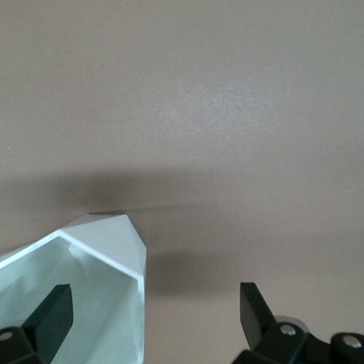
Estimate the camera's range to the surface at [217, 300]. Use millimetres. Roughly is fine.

245

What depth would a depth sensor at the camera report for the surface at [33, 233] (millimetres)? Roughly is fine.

233

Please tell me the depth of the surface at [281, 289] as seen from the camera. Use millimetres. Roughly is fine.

246

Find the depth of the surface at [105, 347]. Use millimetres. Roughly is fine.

178

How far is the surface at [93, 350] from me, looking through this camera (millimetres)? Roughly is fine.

174

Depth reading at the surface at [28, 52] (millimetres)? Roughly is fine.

216

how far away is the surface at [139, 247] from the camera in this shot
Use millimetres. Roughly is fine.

209

